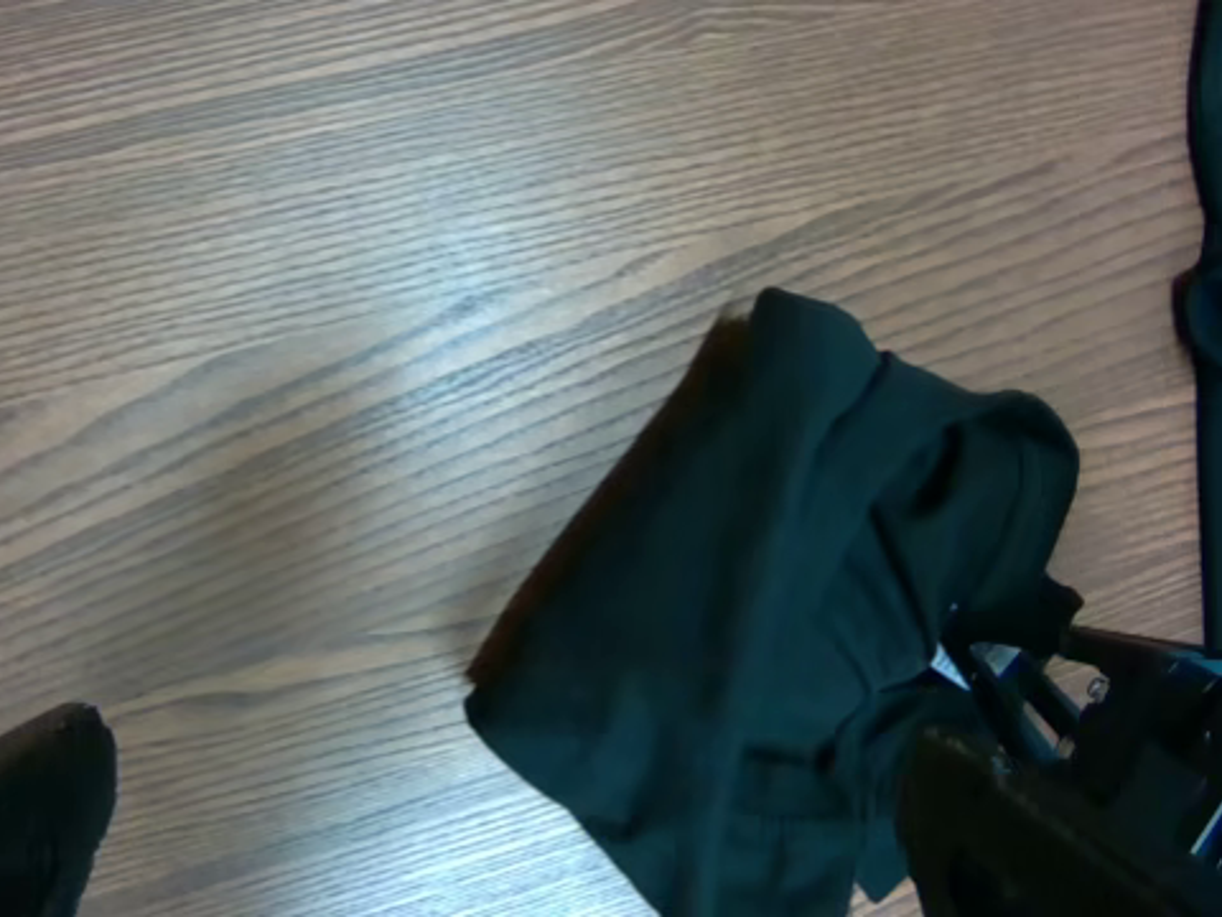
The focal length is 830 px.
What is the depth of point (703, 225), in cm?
34.3
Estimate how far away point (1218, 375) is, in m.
0.38
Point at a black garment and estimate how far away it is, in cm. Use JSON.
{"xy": [828, 505], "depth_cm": 28.2}
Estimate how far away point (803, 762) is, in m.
0.30
